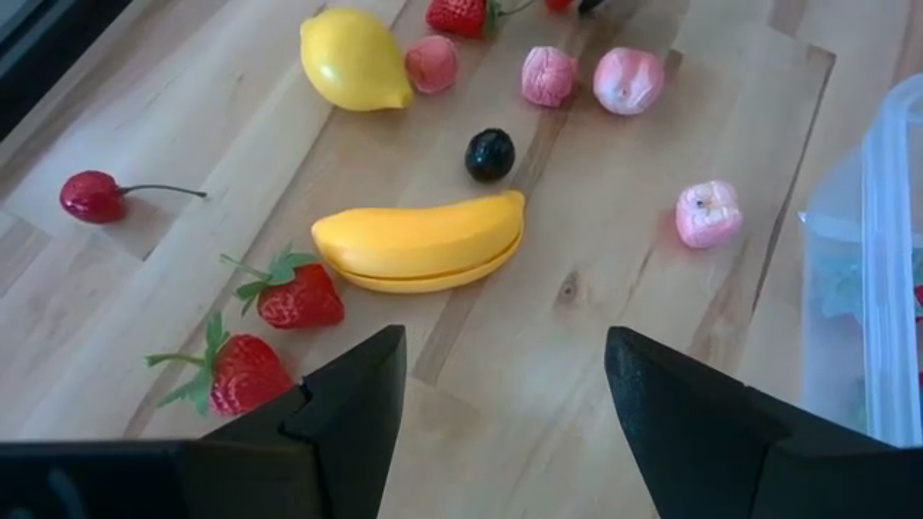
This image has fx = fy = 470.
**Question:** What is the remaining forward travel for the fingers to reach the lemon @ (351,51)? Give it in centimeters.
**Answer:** 13.0 cm more.

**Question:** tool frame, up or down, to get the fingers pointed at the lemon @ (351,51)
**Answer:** In the gripper's own frame, pointing straight at the lemon @ (351,51) requires the gripper to move up.

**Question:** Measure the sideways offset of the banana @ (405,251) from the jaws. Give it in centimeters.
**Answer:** That's 3.4 cm to the left.

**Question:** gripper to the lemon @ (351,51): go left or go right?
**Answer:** Left, no doubt.

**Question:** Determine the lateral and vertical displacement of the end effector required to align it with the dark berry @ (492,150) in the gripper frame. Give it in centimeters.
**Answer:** The sideways and vertical offset from the gripper's axis to the dark berry @ (492,150) is 0.2 cm to the right and 3.1 cm up.

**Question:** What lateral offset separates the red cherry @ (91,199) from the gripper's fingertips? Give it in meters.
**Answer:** Maybe 0.174 m to the left.

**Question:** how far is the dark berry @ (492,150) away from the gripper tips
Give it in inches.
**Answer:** The fingertips are 5.0 in from the dark berry @ (492,150).

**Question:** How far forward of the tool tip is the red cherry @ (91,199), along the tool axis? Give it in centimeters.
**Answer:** 10.2 cm more.

